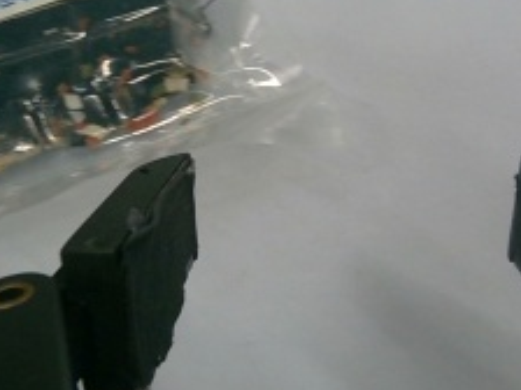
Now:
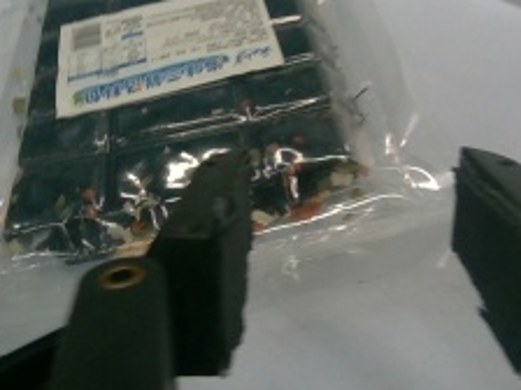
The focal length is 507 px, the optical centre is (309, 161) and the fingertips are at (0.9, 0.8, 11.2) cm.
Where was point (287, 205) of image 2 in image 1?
[121, 116]
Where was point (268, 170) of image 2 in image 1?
[97, 82]
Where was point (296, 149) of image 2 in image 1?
[127, 58]
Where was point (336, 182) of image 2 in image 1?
[170, 87]
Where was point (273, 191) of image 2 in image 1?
[104, 102]
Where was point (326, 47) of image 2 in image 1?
out of view
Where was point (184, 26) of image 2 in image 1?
out of view
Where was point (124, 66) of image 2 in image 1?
out of view
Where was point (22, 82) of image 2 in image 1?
out of view
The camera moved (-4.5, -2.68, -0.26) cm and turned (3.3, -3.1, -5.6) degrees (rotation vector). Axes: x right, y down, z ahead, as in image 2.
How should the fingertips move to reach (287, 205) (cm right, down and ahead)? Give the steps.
Same point in image 1: (121, 116)
Lens distortion: small
With the camera's turn undone = (121, 116) rotated by (-3.3, 3.1, 5.6) degrees = (156, 129)
Shift in x = 156 − 287 = -131 px
Pixels from centre = 156 − 309 = -153 px
Depth = (focal length × move right − pixels from centre × move ahead) / shift = (507 × (-4.5) − (-153) × (-0.26)) / (-131) = (-2281.5 − 39.78) / (-131) = -2321.28 / (-131) = 17.7 cm
Right of the camera = (x − centre x) × depth / focal length = (287 − 309) × 17.7 / 507 = -0.8 cm
Down from the camera = (y − centre y) × depth / focal length = (205 − 161) × 17.7 / 507 = 1.5 cm
From the fingertips = (right, down, depth) − fingertips = (-0.8, 1.5, 17.7) − (0.9, 0.8, 11.2) = (-1.7, 0.7, 6.5) cm
Is that point where the fingertips would close? no
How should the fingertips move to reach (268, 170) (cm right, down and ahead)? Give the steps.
Same point in image 1: (97, 82)
Lens distortion: small
With the camera's turn undone = (97, 82) rotated by (-3.3, 3.1, 5.6) degrees = (137, 95)
Shift in x = 137 − 268 = -131 px
Pixels from centre = 137 − 309 = -172 px
Depth = (focal length × move right − pixels from centre × move ahead) / shift = (507 × (-4.5) − (-172) × (-0.26)) / (-131) = (-2281.5 − 44.72) / (-131) = -2326.22 / (-131) = 17.8 cm
Right of the camera = (x − centre x) × depth / focal length = (268 − 309) × 17.8 / 507 = -1.4 cm
Down from the camera = (y − centre y) × depth / focal length = (170 − 161) × 17.8 / 507 = 0.3 cm
From the fingertips = (right, down, depth) − fingertips = (-1.4, 0.3, 17.8) − (0.9, 0.8, 11.2) = (-2.3, -0.5, 6.6) cm
Is that point where the fingertips would close? no
